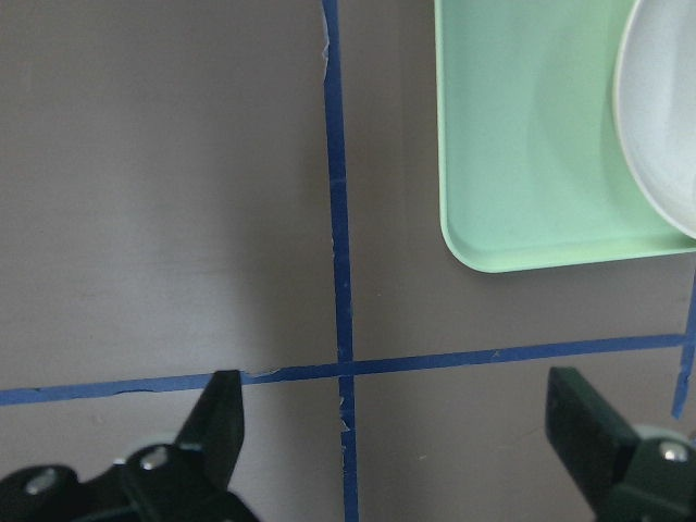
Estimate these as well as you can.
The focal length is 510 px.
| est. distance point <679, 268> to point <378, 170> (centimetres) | 21.1 |
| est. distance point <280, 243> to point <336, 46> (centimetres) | 11.4 |
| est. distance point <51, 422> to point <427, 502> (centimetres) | 25.7 |
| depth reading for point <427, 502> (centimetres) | 36.6 |
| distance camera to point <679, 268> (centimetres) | 33.4 |
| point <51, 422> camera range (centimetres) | 31.6 |
